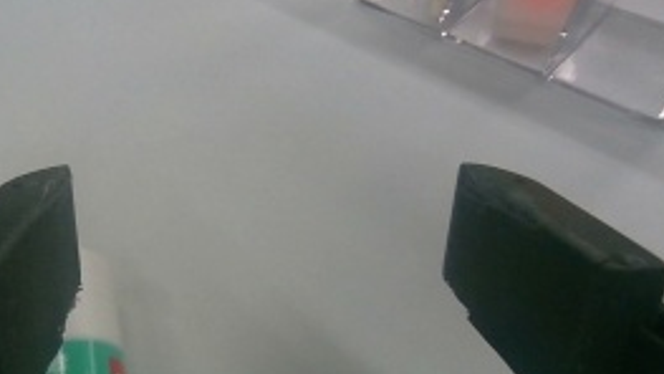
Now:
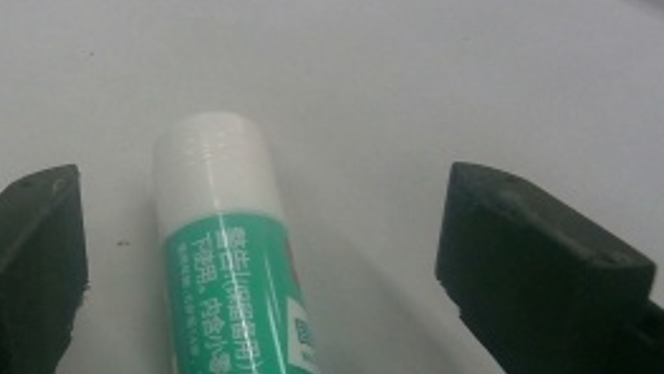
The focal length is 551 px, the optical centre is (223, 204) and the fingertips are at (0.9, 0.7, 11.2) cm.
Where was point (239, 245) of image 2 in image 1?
[61, 371]
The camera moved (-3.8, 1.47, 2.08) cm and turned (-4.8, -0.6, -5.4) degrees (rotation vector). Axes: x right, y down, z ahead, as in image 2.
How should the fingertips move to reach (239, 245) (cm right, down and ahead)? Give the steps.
In image 1: (61, 371)
Lens distortion: small
With the camera's turn undone = (61, 371) rotated by (4.8, 0.6, 5.4) degrees = (58, 306)
Disparity in x = 58 - 239 = -181 px
Pixels from centre = 58 - 223 = -165 px
Depth = (focal length · move right - pixels from centre · move ahead) / disparity = (551 · (-3.8) - (-165) · 2.08) / (-181) = (-2093.8 - (-343.2)) / (-181) = -1750.6 / (-181) = 9.7 cm
Right of the camera = (x - centre x) · depth / focal length = (239 - 223) · 9.7 / 551 = 0.3 cm
Down from the camera = (y - centre y) · depth / focal length = (245 - 204) · 9.7 / 551 = 0.7 cm
Offset = (right, down, depth) - fingertips = (0.3, 0.7, 9.7) - (0.9, 0.7, 11.2) = (-0.6, 0.0, -1.5) cm
Between the fingers? yes
